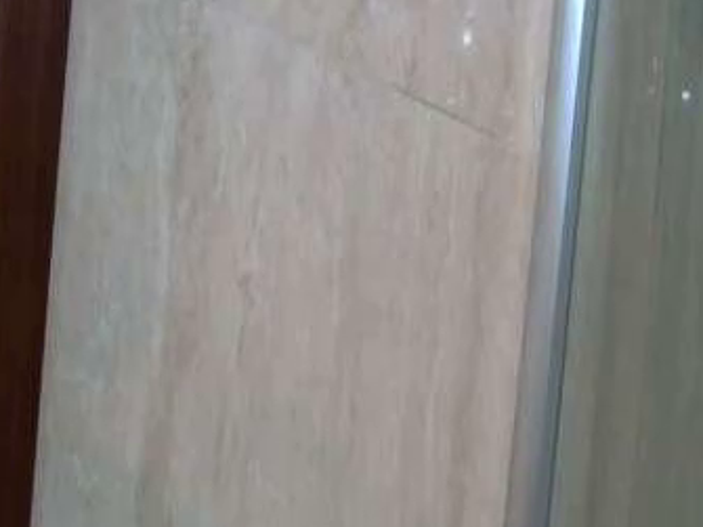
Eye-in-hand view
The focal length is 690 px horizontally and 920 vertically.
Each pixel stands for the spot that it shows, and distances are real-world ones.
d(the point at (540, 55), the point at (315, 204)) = 32.5 cm.
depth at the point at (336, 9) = 62.5 cm.
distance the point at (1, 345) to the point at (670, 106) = 63.8 cm.
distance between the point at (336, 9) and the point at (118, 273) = 25.2 cm.
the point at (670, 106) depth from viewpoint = 71.4 cm.
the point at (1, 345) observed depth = 47.2 cm.
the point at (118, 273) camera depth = 52.4 cm.
